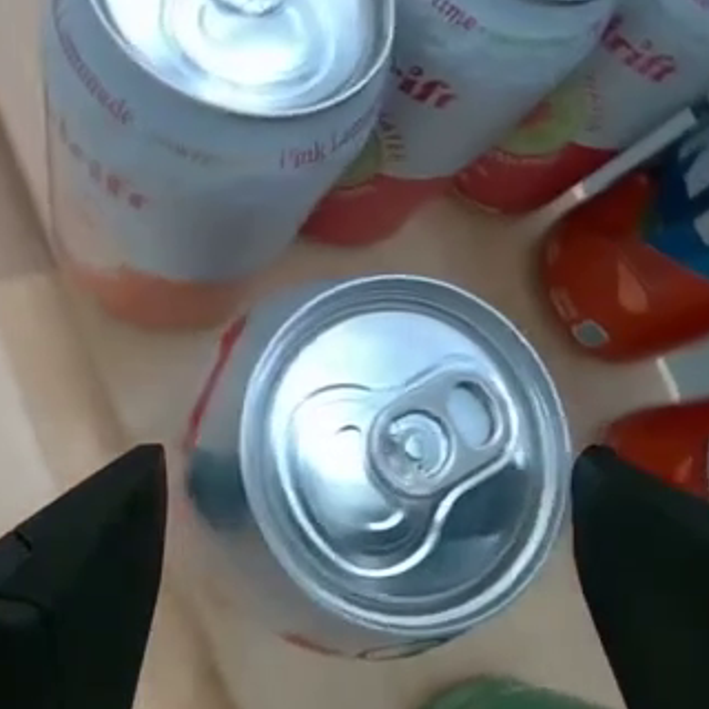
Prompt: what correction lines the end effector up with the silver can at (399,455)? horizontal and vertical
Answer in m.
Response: right 0.004 m / up 0.005 m

